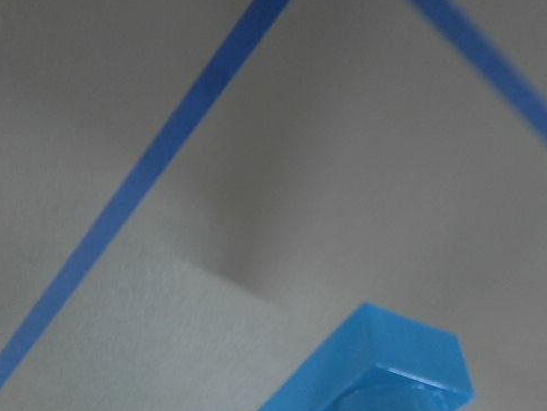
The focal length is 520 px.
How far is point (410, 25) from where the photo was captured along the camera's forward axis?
0.19 m

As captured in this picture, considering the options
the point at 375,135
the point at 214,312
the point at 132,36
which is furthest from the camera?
the point at 214,312

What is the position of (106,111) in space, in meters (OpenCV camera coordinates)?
(-0.062, -0.035, 0.194)

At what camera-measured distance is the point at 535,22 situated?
0.614ft

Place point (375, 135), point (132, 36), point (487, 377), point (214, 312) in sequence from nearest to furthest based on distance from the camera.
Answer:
point (132, 36) < point (375, 135) < point (214, 312) < point (487, 377)

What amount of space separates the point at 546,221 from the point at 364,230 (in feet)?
0.27

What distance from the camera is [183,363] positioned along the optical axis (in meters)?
0.26

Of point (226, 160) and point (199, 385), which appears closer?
point (226, 160)

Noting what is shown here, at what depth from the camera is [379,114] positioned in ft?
0.66

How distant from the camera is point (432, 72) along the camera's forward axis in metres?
0.19

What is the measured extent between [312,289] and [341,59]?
106mm

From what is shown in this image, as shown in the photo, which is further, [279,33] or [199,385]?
[199,385]

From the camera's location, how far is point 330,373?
13.5cm

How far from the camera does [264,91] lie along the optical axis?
194 mm

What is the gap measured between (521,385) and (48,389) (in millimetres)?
246

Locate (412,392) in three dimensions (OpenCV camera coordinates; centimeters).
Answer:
(3.4, 4.5, 12.4)

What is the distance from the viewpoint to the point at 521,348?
26.5 cm

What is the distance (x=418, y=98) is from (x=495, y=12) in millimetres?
40

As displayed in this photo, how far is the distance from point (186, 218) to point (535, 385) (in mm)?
209

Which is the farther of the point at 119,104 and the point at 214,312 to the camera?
the point at 214,312

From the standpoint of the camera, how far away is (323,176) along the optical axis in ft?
0.70

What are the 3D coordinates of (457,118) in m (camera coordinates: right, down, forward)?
(0.073, -0.034, 0.203)
